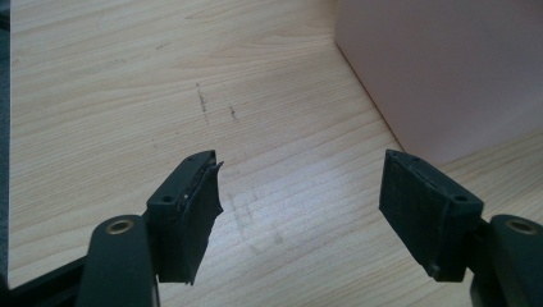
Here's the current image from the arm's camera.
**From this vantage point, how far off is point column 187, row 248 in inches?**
Approximately 2.9 in.

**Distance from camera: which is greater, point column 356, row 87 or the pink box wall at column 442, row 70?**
Point column 356, row 87.

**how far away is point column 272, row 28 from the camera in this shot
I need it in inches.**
Approximately 9.9 in.

